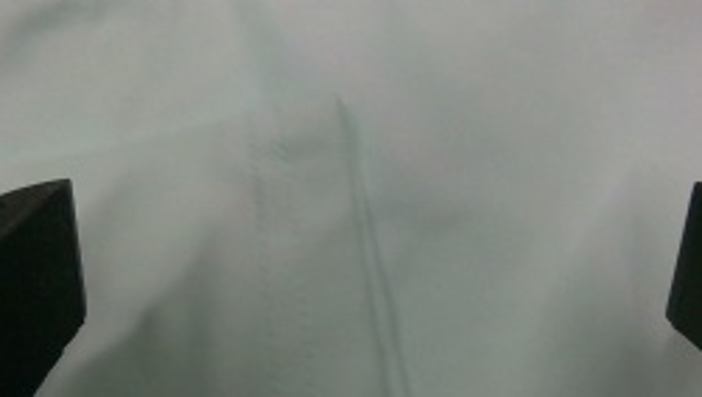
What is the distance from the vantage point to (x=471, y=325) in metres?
0.095

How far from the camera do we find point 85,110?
129mm

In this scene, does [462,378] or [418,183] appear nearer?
[462,378]

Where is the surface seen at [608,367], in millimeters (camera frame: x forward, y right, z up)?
(94, 38, -25)

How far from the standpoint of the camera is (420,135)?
0.114 m

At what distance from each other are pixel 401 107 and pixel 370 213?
29 millimetres

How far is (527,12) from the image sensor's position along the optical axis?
140mm

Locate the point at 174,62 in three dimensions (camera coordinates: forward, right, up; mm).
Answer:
(134, -40, 31)

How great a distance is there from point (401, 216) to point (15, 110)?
8.9 centimetres

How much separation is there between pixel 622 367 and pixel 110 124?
10.6 centimetres

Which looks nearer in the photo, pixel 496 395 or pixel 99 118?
pixel 496 395

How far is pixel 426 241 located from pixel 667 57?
8.0 centimetres

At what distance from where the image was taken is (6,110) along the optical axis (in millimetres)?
129

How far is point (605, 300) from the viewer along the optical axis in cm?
9.2

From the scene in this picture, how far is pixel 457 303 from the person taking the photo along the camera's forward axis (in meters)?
0.096

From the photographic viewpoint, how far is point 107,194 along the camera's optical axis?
3.79 inches

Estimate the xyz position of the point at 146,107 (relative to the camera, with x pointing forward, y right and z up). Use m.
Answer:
(0.129, -0.044, 0.020)

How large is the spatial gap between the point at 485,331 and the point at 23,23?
0.123m

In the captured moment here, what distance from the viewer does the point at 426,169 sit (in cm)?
11.2
